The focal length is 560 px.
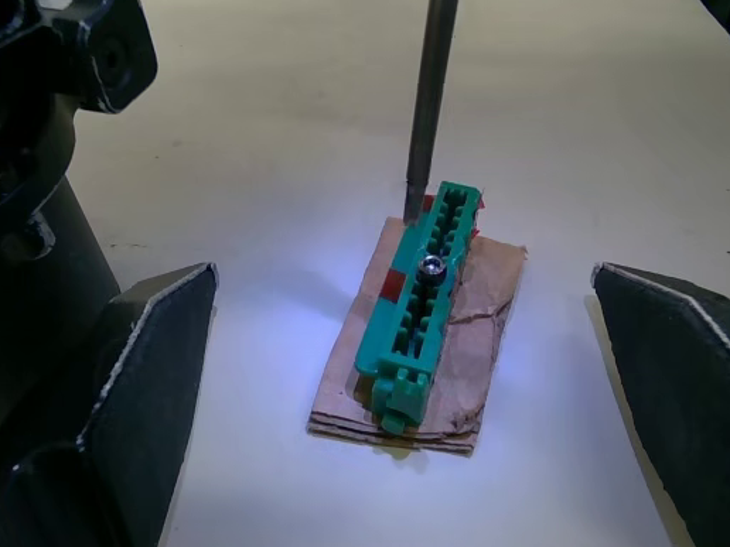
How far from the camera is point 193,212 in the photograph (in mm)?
125

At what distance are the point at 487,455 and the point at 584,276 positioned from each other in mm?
45

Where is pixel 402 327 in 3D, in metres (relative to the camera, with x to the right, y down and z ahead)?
(0.006, 0.009, 0.094)

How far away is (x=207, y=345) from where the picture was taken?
103 millimetres

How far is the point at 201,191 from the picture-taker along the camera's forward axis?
0.130 metres

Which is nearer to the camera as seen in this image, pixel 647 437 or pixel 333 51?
pixel 647 437

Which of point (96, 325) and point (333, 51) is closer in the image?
point (96, 325)

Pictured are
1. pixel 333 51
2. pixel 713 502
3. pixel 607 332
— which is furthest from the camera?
pixel 333 51

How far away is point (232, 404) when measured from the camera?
0.095 metres

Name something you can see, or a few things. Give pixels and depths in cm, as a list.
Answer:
- brown card (473, 348): 10.1 cm
- small green block (423, 284): 9.9 cm

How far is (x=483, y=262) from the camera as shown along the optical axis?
0.112m

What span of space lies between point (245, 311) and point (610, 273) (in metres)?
0.068

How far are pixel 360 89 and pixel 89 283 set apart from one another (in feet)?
0.317

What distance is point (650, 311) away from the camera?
0.279 feet

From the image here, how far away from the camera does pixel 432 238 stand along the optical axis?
0.339ft

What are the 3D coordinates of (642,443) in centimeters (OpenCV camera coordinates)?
(4.4, 2.7, 9.0)

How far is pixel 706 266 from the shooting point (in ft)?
0.376

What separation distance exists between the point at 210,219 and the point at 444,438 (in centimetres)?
6.9
